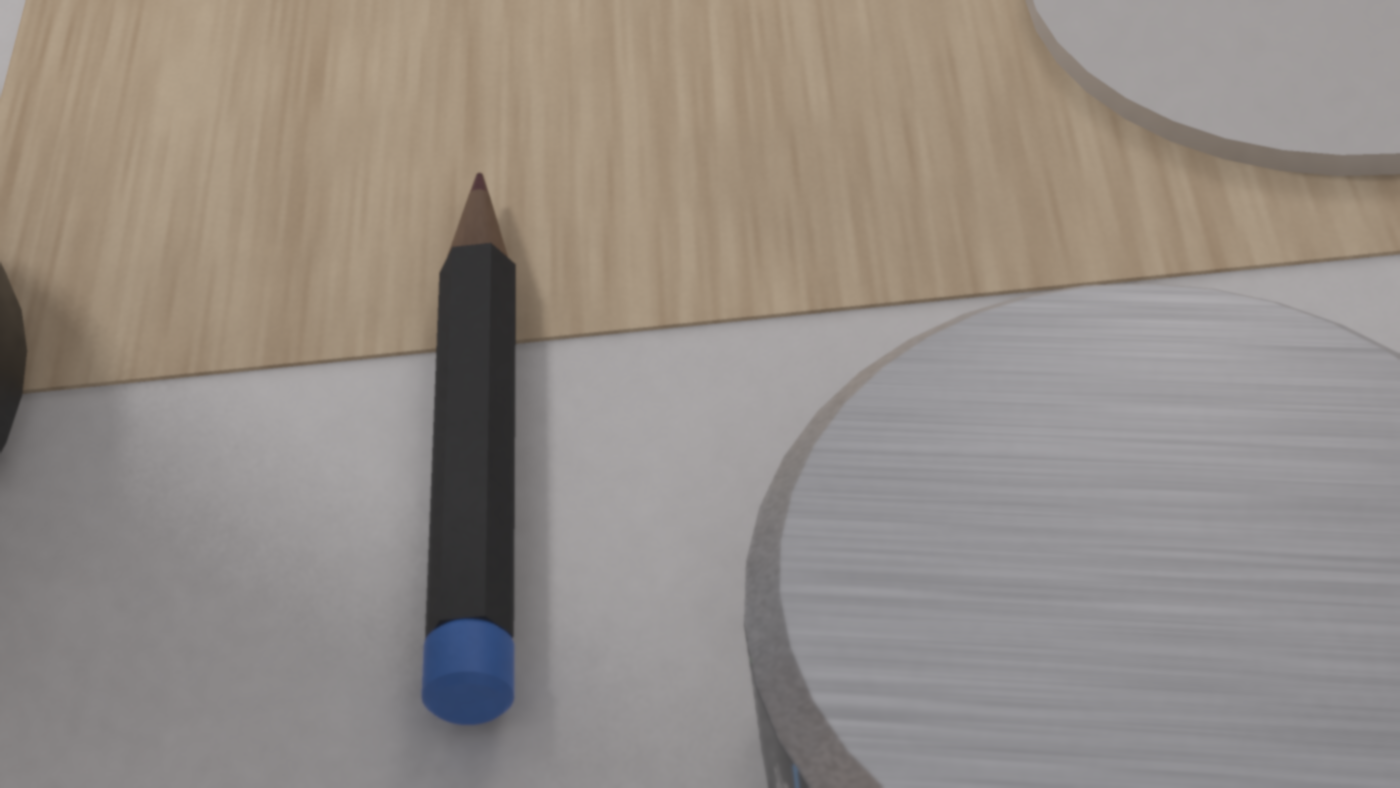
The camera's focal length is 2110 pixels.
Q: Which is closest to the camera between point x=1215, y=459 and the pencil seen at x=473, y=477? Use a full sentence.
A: In this photo, of point x=1215, y=459 and the pencil seen at x=473, y=477, the one closer to the camera is point x=1215, y=459.
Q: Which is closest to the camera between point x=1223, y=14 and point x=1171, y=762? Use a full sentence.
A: In this photo, of point x=1223, y=14 and point x=1171, y=762, the one closer to the camera is point x=1171, y=762.
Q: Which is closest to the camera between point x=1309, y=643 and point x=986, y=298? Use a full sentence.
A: In this photo, of point x=1309, y=643 and point x=986, y=298, the one closer to the camera is point x=1309, y=643.
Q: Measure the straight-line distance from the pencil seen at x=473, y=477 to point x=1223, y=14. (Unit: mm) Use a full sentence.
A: Measured point to point, the pencil seen at x=473, y=477 and point x=1223, y=14 are 136 millimeters apart.
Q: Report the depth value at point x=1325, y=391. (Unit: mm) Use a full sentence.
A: The distance between the lens and point x=1325, y=391 is 227 millimeters.
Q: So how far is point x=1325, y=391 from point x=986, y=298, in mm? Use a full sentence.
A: The actual distance between point x=1325, y=391 and point x=986, y=298 is close to 69 millimeters.
